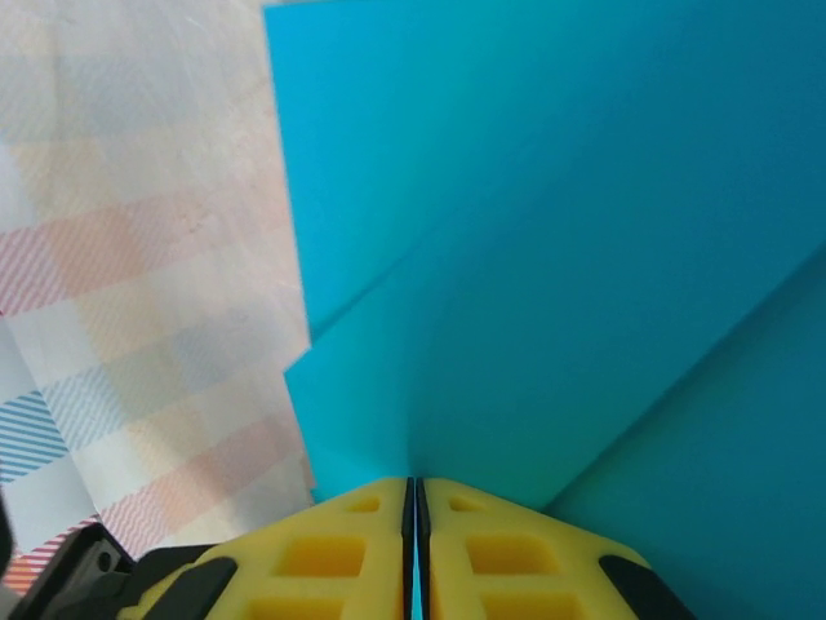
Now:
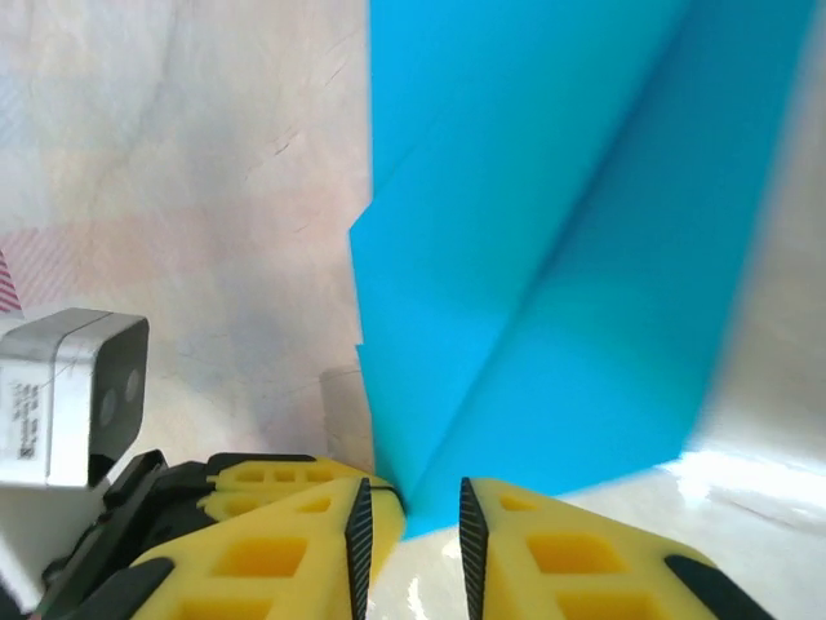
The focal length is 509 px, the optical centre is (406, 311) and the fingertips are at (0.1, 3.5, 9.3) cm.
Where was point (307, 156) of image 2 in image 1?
[223, 245]
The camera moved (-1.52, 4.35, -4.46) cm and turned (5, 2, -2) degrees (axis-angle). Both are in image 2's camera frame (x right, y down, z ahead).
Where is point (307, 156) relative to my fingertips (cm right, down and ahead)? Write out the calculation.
Same point in image 1: (223, 245)
Lens distortion: small
With the camera's turn undone = (223, 245) rotated by (-5, -2, 2) degrees = (206, 283)
Parallax in y = 283 − 156 = 127 px
Pixels from centre = 283 − 311 = -28 px
Depth = (focal length × move down − pixels from centre × move ahead) ÷ parallax = (509 × 4.35 − (-28) × (-4.46)) ÷ 127 = (2214.15 − 124.88) ÷ 127 = 2089.27 ÷ 127 = 16.5 cm
Right of the camera = (x − centre x) × depth ÷ focal length = (307 − 406) × 16.5 ÷ 509 = -3.2 cm
Down from the camera = (y − centre y) × depth ÷ focal length = (156 − 311) × 16.5 ÷ 509 = -5.0 cm
From the fingertips = (right, down, depth) − fingertips = (-3.2, -5.0, 16.5) − (0.1, 3.5, 9.3) = (-3.3, -8.5, 7.2) cm
Between the fingers? no
